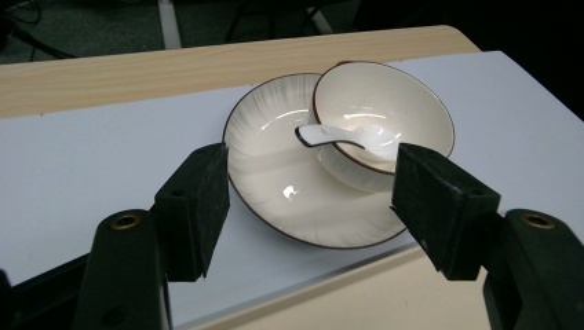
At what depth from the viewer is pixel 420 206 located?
8.9 cm

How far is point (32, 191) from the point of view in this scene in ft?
0.74

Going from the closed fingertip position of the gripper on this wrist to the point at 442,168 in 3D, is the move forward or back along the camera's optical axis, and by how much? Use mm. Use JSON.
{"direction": "back", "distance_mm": 27}

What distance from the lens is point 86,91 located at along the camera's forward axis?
0.32 metres

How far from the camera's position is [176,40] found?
1.33 metres

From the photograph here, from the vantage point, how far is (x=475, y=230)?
0.241 ft

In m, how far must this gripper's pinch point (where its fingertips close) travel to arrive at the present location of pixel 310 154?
0.18

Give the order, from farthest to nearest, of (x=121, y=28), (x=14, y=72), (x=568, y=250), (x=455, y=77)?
1. (x=121, y=28)
2. (x=455, y=77)
3. (x=14, y=72)
4. (x=568, y=250)

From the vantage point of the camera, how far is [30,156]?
242mm

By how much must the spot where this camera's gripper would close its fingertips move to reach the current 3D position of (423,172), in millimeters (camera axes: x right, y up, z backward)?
(28, 0, 25)

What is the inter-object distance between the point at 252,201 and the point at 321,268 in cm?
7.8

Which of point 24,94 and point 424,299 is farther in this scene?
point 24,94

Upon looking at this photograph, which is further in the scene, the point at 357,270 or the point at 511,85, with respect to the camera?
the point at 511,85

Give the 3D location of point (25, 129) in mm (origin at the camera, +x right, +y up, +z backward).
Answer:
(-230, 30, -255)

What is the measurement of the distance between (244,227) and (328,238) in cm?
7.0

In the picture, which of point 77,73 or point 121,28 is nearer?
point 77,73

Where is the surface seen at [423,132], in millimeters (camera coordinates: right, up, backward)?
(116, 29, -263)

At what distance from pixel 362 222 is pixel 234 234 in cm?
10.9

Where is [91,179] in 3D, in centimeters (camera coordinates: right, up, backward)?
(-16.5, -1.2, -24.4)

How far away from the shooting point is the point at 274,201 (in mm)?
257

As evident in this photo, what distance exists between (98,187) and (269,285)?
0.16 meters

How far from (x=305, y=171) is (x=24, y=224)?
0.22m

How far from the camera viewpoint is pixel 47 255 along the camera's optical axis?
0.21 metres

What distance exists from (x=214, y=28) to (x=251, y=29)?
0.18m

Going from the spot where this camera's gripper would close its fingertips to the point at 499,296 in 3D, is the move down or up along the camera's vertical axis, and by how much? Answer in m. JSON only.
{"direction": "down", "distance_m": 0.028}

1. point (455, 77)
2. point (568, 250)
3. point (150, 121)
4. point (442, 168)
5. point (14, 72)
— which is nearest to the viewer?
point (568, 250)

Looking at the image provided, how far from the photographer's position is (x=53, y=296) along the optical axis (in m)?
0.06
